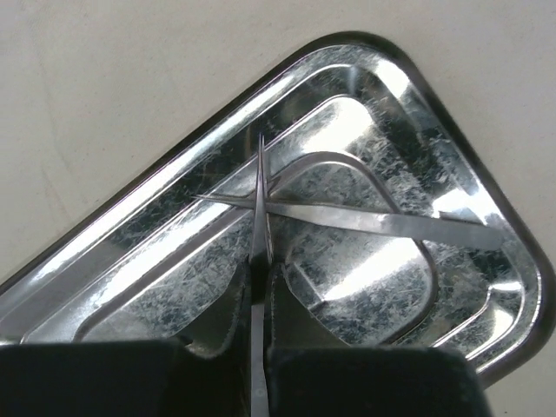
The distance between the lens and the surface at (176, 292) is 156 mm.
The surface at (366, 96) and the surface at (400, 95) are 14 mm apart.
By my estimate, the surface at (366, 96) is 141 mm from the camera.
The camera sees the surface at (400, 95) at a depth of 139 mm.
From where the picture was taken, the surface at (534, 63) is about 139 mm away.
